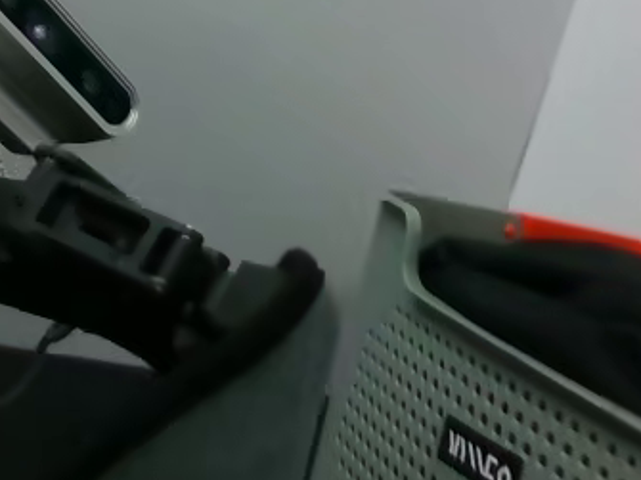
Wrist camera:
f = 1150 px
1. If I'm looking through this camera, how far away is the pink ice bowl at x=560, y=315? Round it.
I can't find the pink ice bowl in this picture.
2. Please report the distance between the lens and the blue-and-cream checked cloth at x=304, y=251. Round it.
I don't see the blue-and-cream checked cloth anywhere in the frame.
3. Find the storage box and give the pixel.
x=571, y=438
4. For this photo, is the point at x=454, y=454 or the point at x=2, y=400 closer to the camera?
The point at x=454, y=454 sits closer.
